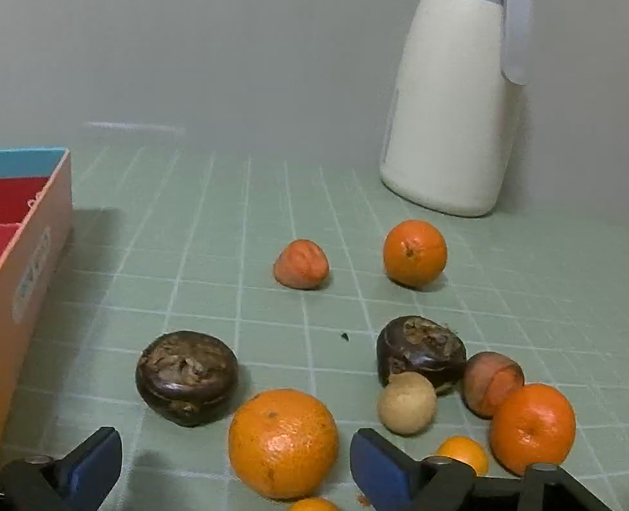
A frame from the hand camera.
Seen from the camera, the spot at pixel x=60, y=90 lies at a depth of 495 mm.
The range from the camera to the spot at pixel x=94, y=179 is 402 mm.
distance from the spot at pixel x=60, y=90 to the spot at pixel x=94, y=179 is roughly 190 mm
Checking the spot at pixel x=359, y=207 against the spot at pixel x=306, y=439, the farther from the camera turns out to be the spot at pixel x=359, y=207.
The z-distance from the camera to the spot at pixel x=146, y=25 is 475 mm.
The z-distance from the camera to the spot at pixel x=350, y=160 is 565 mm.
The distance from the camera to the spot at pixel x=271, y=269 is 307 mm.
